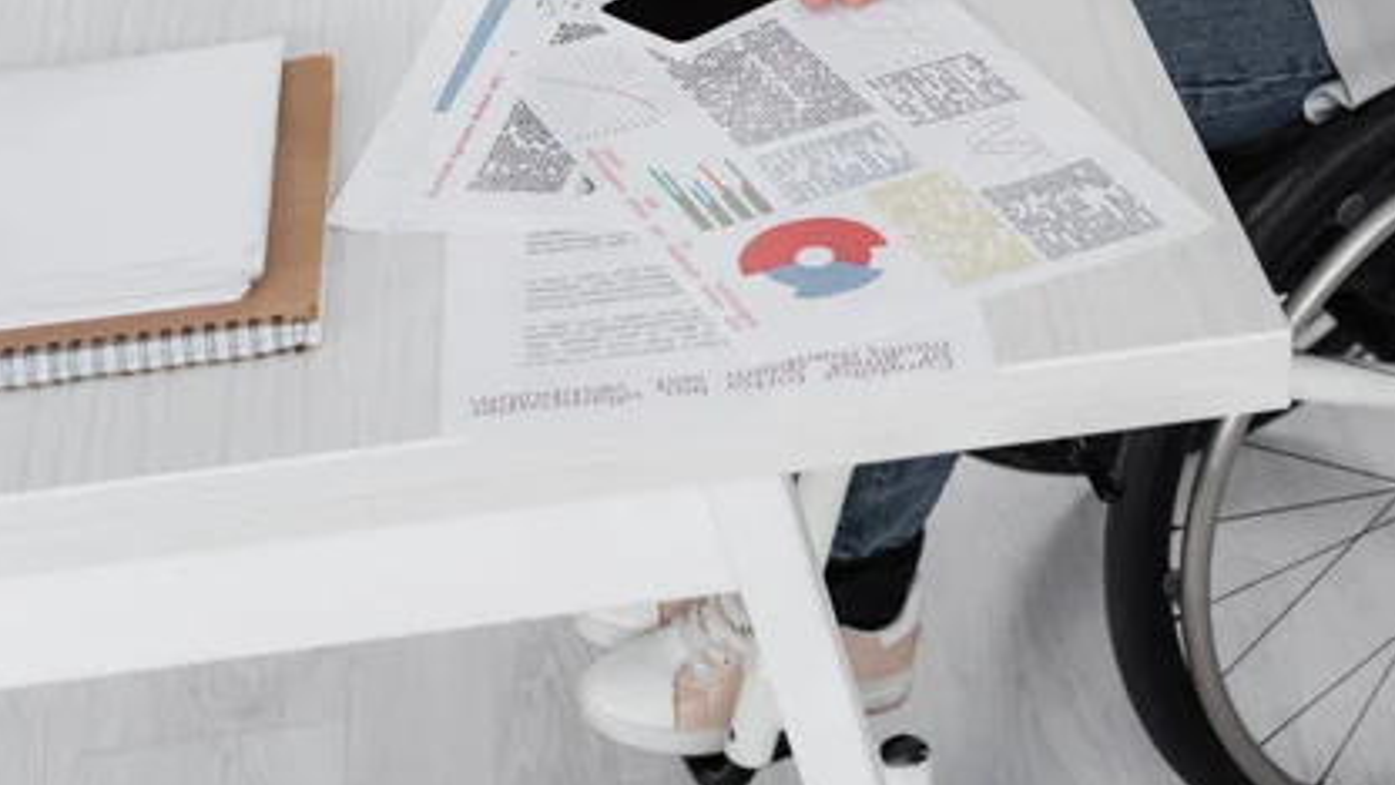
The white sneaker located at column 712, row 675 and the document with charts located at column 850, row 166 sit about 58 cm from each other.
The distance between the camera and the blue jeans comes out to 187 cm.
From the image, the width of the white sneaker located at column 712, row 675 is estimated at 8 cm.
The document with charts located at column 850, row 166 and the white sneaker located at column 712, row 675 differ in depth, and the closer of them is the document with charts.
